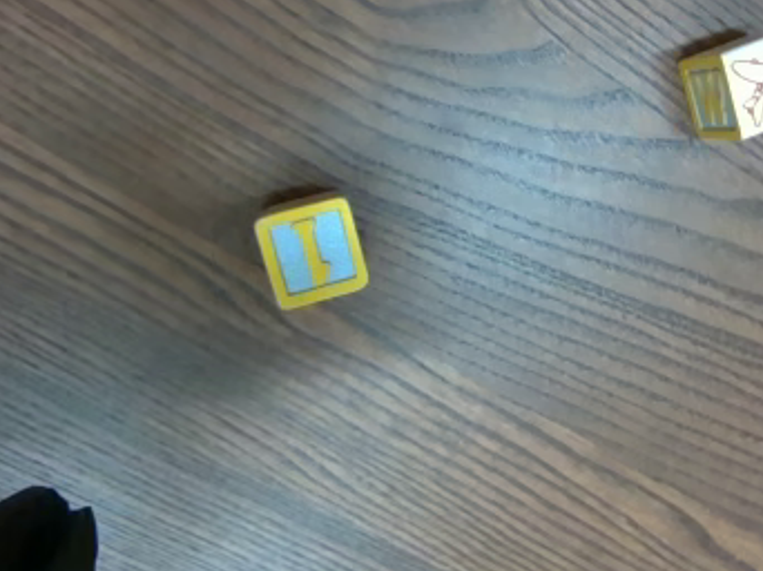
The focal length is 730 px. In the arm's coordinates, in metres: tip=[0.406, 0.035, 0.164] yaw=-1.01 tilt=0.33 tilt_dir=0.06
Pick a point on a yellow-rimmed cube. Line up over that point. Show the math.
Yellow-rimmed cube: at (306, 237)
Going straight down, the gripper lands at: (347, 293)
Error right in the image ~ -0.013 m
Error up in the image ~ 0.024 m
Image right, in the arm's axes = (cos(yaw), sin(yaw)) = (cos(-1.01), sin(-1.01)) = (0.532, -0.847)
Image up, in the arm's axes = (-sin(yaw), cos(yaw)) = (0.847, 0.532)
Move = error right * image right + error up * image up = -0.013 * (0.532, -0.847) + 0.024 * (0.847, 0.532) = (0.013, 0.024) m
Target = tip + move = (0.406, 0.035) + (0.013, 0.024) = (0.419, 0.059) m
Distance to move = sqrt(0.013**2 + 0.024**2) = 0.027 m
Lined up before the move (within 0.02 m)? 0.027 >= 0.02, so no
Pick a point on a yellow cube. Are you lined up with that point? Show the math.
Yellow cube: at (748, 81)
Going straight down, the gripper lands at: (347, 293)
Error right in the image ~ 0.130 m
Error up in the image ~ 0.074 m
Image right, in the arm's axes = (cos(yaw), sin(yaw)) = (cos(-1.01), sin(-1.01)) = (0.532, -0.847)
Image up, in the arm's axes = (-sin(yaw), cos(yaw)) = (0.847, 0.532)
Move = error right * image right + error up * image up = 0.130 * (0.532, -0.847) + 0.074 * (0.847, 0.532) = (0.132, -0.071) m
Target = tip + move = (0.406, 0.035) + (0.132, -0.071) = (0.538, -0.036) m
Distance to move = sqrt(0.132**2 + (-0.071)**2) = 0.150 m
Lined up (within 0.02 m)? 0.150 >= 0.02, so no
